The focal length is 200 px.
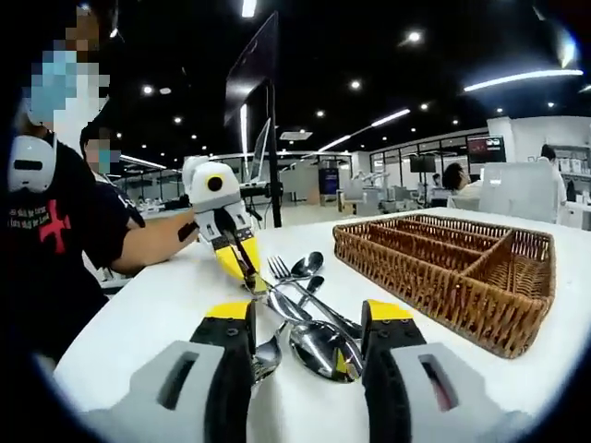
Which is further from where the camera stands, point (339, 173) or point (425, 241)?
point (339, 173)

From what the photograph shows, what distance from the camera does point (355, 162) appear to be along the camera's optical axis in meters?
5.53

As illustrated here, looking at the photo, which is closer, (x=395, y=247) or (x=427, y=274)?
(x=427, y=274)

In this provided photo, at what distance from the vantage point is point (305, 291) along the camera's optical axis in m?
0.23

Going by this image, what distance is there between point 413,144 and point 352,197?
8.421 ft

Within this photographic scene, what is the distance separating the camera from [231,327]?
0.07 meters

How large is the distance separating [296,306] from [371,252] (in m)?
0.12

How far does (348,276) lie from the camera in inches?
10.50

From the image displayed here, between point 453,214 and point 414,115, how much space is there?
184.48 inches

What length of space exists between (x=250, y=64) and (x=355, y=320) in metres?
0.97

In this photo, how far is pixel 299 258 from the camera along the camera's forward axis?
13.79 inches

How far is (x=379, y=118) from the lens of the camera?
4.46 meters

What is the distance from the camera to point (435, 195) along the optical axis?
3735mm

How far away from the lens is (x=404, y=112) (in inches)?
151.65

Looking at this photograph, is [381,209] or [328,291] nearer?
[328,291]

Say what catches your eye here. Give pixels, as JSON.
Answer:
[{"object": "wicker tray", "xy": [452, 268]}]

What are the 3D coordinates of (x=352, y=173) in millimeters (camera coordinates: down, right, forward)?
(-1191, 1345, 5564)

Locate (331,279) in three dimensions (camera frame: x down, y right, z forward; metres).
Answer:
(0.092, 0.036, 0.264)
